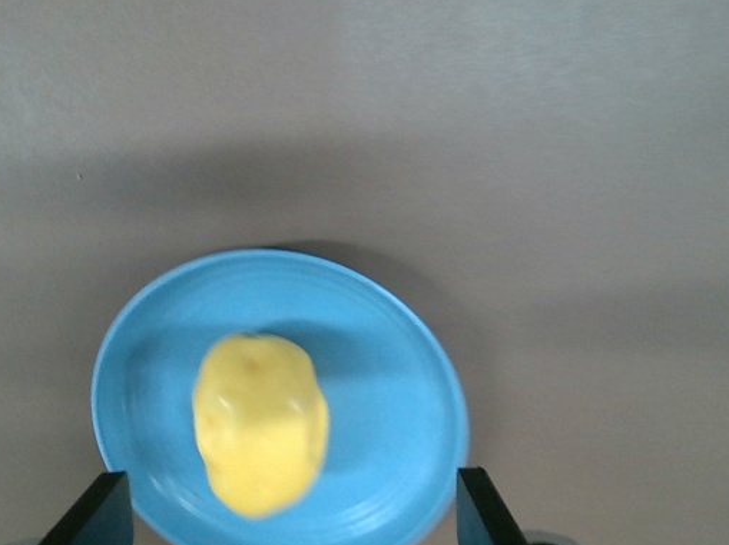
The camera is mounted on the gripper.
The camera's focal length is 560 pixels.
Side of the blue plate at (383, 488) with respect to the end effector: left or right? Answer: right
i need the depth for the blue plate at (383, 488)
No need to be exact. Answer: approximately 31 cm
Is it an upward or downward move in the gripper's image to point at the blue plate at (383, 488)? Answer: down
